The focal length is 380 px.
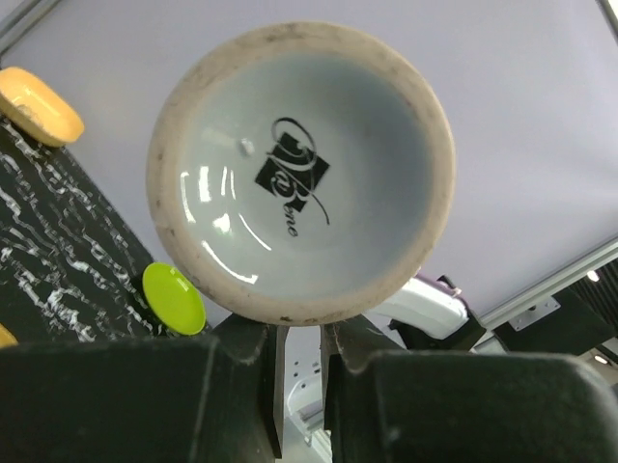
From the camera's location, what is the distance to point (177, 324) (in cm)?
65.3

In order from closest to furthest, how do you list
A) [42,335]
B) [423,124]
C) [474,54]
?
[423,124] < [42,335] < [474,54]

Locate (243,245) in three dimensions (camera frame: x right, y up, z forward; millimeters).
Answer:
(-16, -2, 88)

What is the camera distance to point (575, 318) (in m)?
0.852

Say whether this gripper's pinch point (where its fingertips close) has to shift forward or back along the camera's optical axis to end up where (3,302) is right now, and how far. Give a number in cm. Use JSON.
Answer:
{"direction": "forward", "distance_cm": 27.2}

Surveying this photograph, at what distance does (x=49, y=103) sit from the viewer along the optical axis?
69.3 cm

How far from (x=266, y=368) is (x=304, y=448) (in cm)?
81.9

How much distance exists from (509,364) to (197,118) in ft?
0.233

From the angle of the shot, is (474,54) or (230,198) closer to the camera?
(230,198)

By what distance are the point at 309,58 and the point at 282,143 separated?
0.019 m

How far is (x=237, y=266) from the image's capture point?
0.088 metres

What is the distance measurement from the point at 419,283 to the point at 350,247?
0.359 metres

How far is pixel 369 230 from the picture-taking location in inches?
3.48

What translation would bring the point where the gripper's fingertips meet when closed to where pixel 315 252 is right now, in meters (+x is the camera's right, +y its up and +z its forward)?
(0.003, 0.015, -0.058)

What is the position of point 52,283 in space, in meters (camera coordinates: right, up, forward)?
(-0.342, -0.064, 0.494)

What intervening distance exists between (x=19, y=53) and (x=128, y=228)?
15.96 inches

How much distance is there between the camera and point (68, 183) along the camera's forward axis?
0.644 meters

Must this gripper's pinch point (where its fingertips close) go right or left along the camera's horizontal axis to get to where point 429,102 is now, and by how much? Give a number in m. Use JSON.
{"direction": "right", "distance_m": 0.027}

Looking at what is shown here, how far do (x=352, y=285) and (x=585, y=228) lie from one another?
0.867 metres

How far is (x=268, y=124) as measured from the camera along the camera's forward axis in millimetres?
84

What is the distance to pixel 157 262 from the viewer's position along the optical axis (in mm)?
703

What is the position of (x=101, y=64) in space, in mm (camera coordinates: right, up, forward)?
(-407, 334, 727)

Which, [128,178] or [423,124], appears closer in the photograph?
[423,124]

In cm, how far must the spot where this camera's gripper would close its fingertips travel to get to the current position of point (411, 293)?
28.6

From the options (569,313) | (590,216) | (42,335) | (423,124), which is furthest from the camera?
(569,313)

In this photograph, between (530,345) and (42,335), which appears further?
(530,345)

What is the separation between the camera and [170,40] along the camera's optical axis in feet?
2.336
